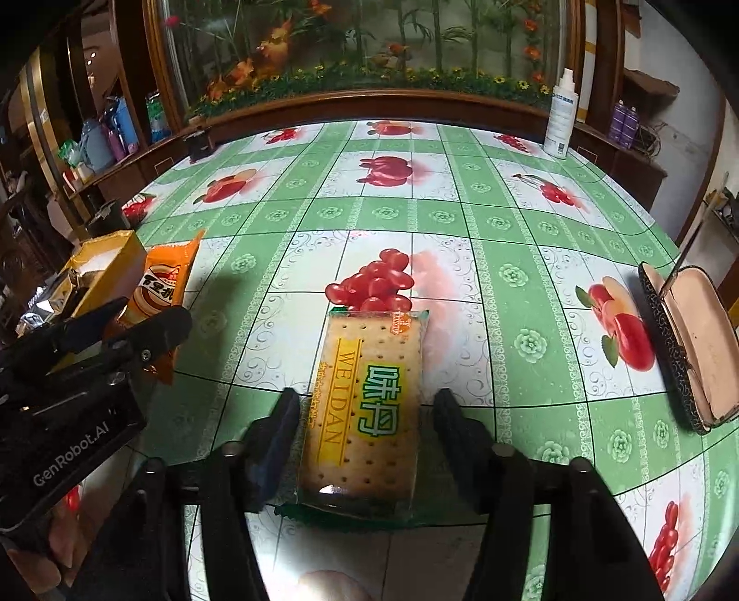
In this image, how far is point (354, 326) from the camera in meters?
0.134

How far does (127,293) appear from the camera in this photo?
0.191 meters

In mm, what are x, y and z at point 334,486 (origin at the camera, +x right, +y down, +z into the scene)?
(-11, 61, 90)

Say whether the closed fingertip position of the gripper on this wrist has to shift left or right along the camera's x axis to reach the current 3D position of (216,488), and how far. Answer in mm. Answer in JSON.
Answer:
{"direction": "left", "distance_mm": 38}

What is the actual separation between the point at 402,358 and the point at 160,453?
5.81 inches

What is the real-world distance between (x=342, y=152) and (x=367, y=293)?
27.2 cm

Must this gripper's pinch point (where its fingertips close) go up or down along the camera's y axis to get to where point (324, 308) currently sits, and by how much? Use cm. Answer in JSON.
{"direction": "up", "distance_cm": 4.3}

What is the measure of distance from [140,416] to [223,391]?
0.077 metres

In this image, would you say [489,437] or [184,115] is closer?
[489,437]

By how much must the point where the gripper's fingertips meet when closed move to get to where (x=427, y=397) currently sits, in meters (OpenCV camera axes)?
(0.030, 0.003, 0.005)

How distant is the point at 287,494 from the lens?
0.109m

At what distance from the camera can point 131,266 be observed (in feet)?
0.632

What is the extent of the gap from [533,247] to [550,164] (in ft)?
0.880

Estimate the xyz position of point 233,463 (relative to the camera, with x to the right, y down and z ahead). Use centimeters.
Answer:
(-3.6, 4.0, 6.5)

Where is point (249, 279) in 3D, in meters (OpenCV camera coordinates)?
(-0.085, -0.029, 0.196)

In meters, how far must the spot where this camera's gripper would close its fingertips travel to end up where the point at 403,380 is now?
0.022

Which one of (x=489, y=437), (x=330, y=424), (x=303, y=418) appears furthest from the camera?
(x=303, y=418)

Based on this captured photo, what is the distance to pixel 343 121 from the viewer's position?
435 mm

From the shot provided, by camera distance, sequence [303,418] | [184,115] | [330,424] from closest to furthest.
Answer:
[330,424]
[303,418]
[184,115]

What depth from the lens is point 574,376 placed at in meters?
0.132

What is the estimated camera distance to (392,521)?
85 mm

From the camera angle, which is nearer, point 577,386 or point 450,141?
point 577,386

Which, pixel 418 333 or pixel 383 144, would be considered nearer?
pixel 418 333

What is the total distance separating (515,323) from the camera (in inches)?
6.23

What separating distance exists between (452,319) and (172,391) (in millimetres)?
179

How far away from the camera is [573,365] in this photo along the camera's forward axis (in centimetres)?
13.6

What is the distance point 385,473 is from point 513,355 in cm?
10.0
